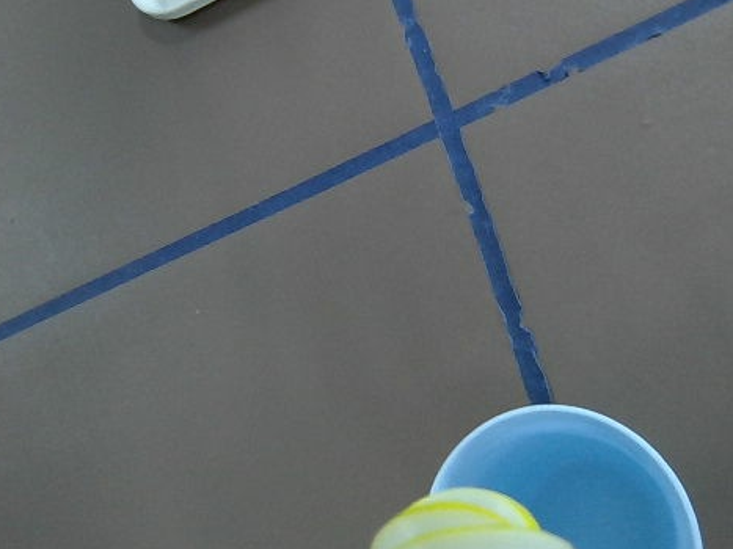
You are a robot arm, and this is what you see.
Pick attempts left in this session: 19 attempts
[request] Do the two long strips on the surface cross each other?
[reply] Yes, they cross each other.
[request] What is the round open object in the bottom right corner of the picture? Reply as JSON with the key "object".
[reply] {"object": "light blue cup or bowl"}
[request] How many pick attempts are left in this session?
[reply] 19 attempts
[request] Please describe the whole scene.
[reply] A plain brownish-grey surface is crossed by two strips of blue tape with some ragged edges. A light blue, round, open container is at the bottom right, with pale, yellow-edged rounded shapes overlapping it. Part of a white object shows at the top left.
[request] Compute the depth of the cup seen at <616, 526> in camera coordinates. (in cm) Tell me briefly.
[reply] Approximately 26.0 centimeters.
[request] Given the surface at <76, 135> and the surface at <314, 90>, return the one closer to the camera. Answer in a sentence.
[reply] It's the surface at <314, 90>.
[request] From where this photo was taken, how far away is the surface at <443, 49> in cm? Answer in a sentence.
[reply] The camera is 35.0 centimeters from the surface at <443, 49>.
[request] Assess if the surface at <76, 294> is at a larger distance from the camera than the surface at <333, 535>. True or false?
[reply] True
